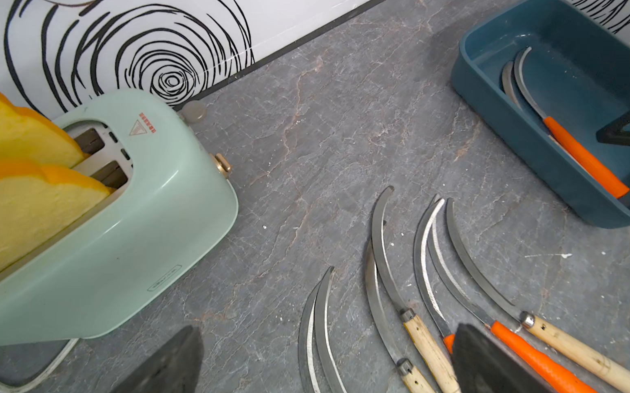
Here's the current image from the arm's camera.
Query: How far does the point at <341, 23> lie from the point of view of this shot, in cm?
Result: About 52.7 centimetres
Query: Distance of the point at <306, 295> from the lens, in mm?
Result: About 355 millimetres
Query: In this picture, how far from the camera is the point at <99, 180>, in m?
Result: About 0.245 metres
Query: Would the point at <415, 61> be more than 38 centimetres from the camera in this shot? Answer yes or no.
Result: Yes
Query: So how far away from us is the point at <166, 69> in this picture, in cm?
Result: About 43.0 centimetres
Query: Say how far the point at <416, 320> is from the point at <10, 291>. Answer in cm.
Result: About 36.2 centimetres
